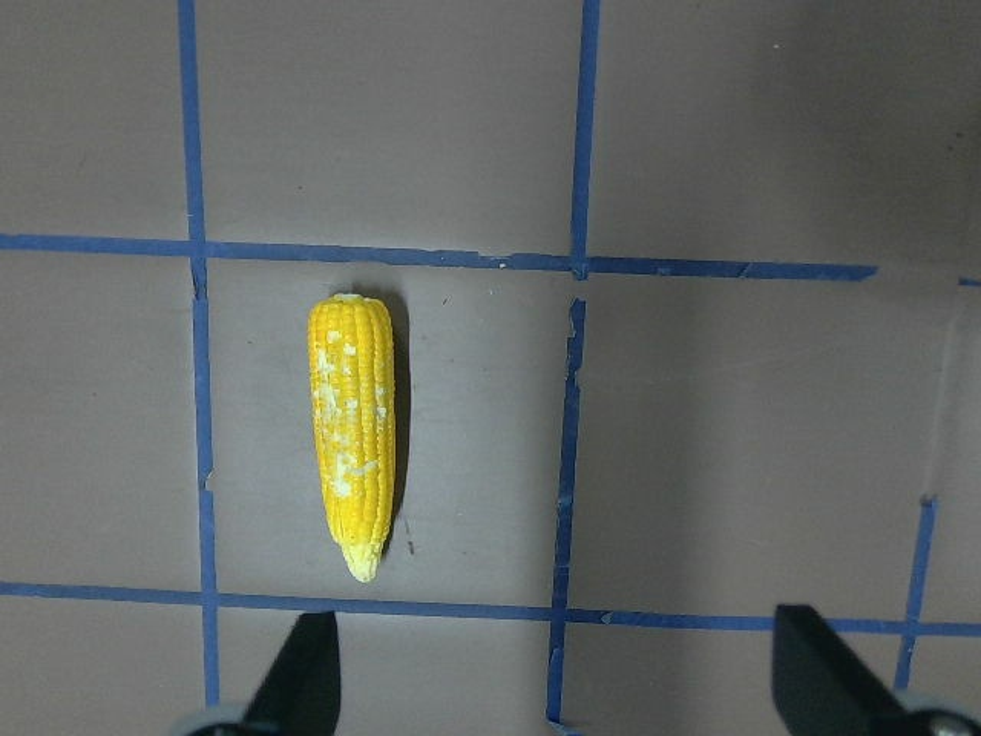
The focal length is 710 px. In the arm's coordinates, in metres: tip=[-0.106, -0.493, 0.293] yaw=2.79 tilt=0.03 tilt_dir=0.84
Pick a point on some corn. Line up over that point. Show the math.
Corn: pixel (348, 336)
Spot straight below the gripper: (522, 395)
Gap right in the image ≈ -0.098 m
Gap up in the image ≈ 0.044 m
Image right, in the arm's axes = (cos(yaw), sin(yaw)) = (cos(2.79), sin(2.79)) = (-0.939, 0.344)
Image up, in the arm's axes = (-sin(yaw), cos(yaw)) = (-0.344, -0.939)
Move = gap right × image right + gap up × image up = -0.098 × (-0.939, 0.344) + 0.044 × (-0.344, -0.939) = (0.077, -0.075) m
Target = tip + move = (-0.106, -0.493) + (0.077, -0.075) = (-0.029, -0.568) m
Length of the move = √(0.077² + (-0.075)²) = 0.107 m
Lined up already (within 0.02 m)? 0.107 ≥ 0.02, so no
